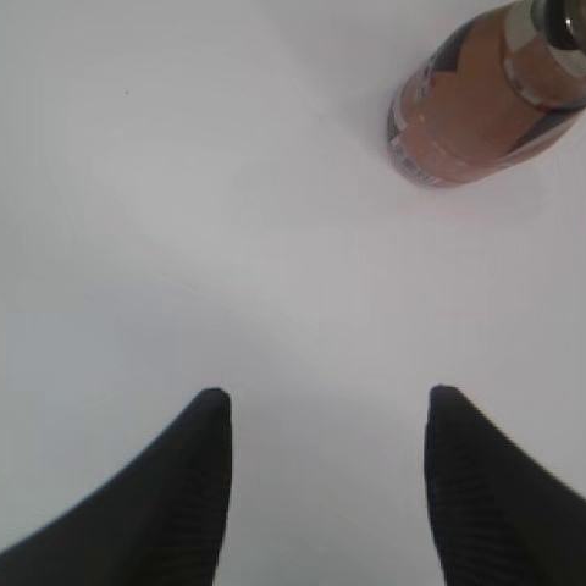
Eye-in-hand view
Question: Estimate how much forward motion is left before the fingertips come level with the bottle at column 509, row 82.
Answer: About 98mm.

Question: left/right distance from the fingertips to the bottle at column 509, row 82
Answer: About 57mm right.

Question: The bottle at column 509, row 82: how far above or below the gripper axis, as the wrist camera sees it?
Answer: That's 61mm up, gripper frame.

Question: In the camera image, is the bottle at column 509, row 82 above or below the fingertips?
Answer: In the camera image, the bottle at column 509, row 82 is above the fingertips.

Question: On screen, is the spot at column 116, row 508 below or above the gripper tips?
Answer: In the image, the spot at column 116, row 508 is below the gripper tips.

